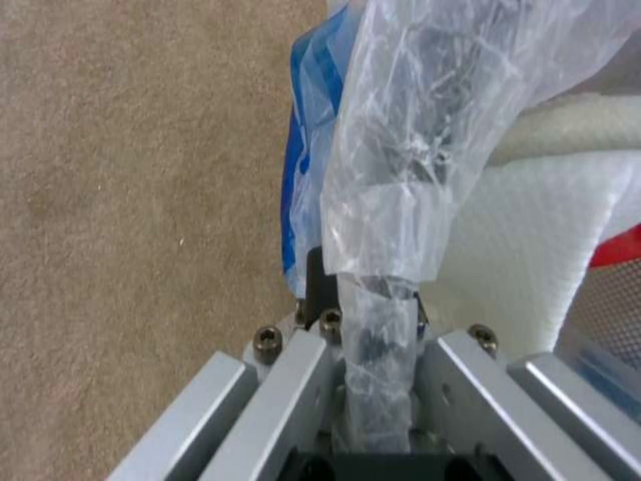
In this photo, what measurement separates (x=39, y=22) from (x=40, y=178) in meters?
0.148

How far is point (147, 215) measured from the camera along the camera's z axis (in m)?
0.370

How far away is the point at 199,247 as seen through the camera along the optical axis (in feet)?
1.252

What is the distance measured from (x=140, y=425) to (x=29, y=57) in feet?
1.117

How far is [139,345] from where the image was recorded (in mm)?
349

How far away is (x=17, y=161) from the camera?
1.142ft

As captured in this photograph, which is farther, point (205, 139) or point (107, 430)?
point (205, 139)

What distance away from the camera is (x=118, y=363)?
34.2cm

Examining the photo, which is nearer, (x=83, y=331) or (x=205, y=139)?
(x=83, y=331)

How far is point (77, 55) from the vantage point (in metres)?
0.380

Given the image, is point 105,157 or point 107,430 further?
point 105,157

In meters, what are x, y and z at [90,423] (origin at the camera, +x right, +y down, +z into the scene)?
(-0.236, 0.139, 0.328)

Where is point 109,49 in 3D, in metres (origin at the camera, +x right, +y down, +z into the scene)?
(-0.258, -0.179, 0.390)

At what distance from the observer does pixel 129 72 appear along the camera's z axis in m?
0.392

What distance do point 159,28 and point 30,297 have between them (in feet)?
0.920

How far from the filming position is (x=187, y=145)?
0.396 meters

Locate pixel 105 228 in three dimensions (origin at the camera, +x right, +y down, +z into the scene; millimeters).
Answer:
(-240, -13, 358)

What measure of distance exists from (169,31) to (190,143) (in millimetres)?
123

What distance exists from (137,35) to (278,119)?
192 millimetres

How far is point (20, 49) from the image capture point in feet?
1.206

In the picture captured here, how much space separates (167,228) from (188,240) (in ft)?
0.084
